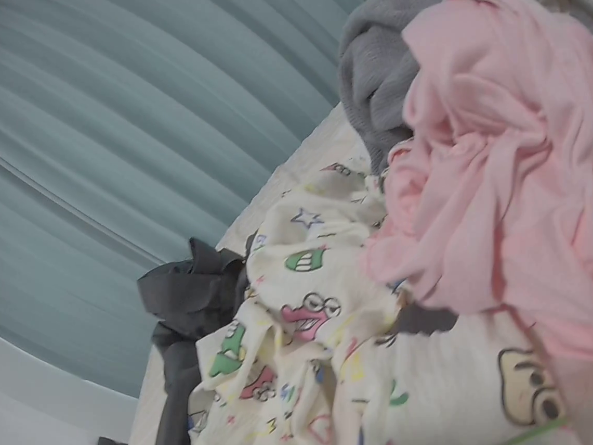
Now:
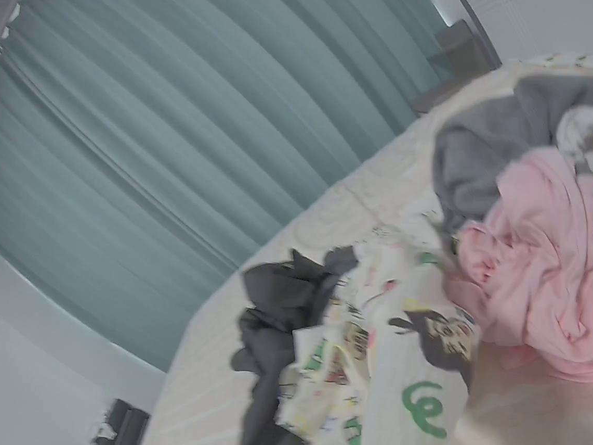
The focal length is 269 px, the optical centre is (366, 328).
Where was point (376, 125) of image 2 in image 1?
[319, 108]
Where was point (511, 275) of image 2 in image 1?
[458, 180]
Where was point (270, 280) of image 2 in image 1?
[167, 283]
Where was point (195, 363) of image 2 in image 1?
[154, 388]
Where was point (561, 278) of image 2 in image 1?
[555, 162]
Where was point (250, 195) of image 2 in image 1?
[193, 200]
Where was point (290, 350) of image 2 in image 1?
[195, 366]
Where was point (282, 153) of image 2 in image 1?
[220, 150]
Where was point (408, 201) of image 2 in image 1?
[339, 161]
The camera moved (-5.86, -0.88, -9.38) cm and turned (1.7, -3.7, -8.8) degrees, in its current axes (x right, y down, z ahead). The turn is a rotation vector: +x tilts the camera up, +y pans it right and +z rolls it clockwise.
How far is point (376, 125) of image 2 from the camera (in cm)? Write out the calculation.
Match in image 1: (319, 108)
Lens distortion: too large to triangulate
Estimated depth ≈ 108.9 cm
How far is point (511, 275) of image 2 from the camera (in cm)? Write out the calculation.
Match in image 1: (458, 180)
Lens distortion: too large to triangulate
Estimated depth ≈ 19.4 cm
